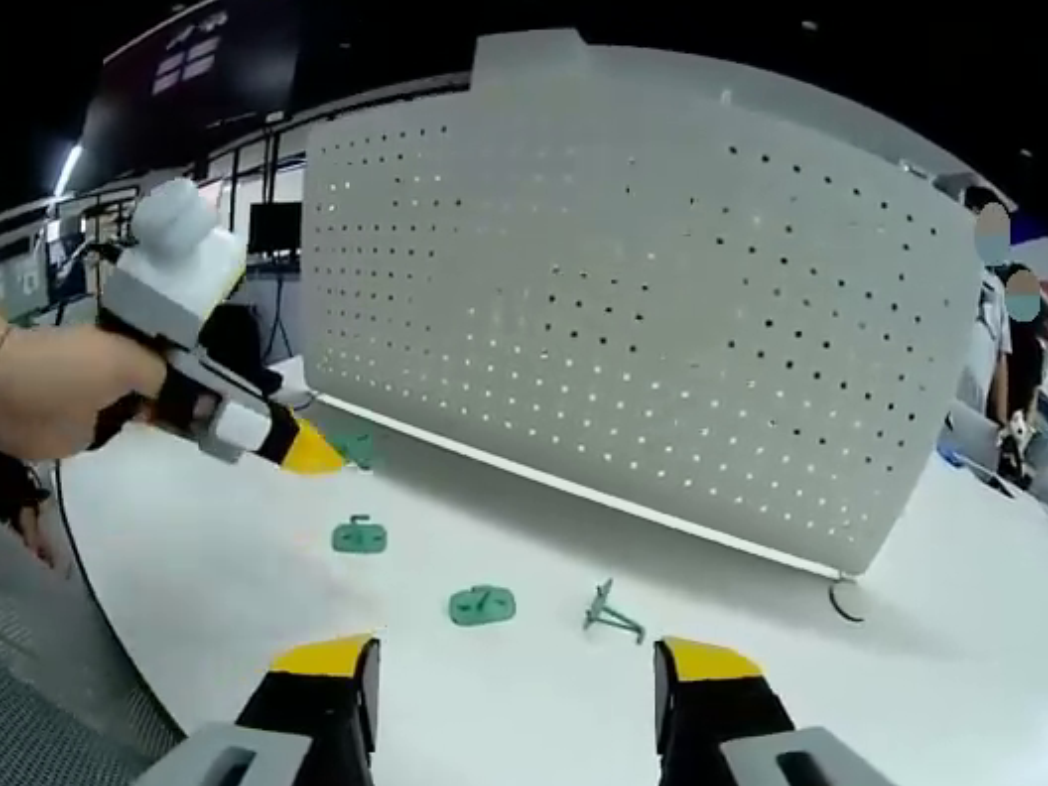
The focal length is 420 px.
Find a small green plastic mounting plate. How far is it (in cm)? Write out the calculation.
Pixel: (481, 604)
Edges: (449, 605), (515, 605)
Apparent size = 515 - 449 = 66 px
Physical size ≈ 4.4 cm
Depth = focal length · physical size / apparent size = 420 · 4.4 / 66 = 28.0 cm
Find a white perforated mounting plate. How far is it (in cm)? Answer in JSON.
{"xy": [646, 290], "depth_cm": 30.4}
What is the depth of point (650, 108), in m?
0.23
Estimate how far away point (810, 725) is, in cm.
18.2
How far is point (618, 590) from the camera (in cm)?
30.0
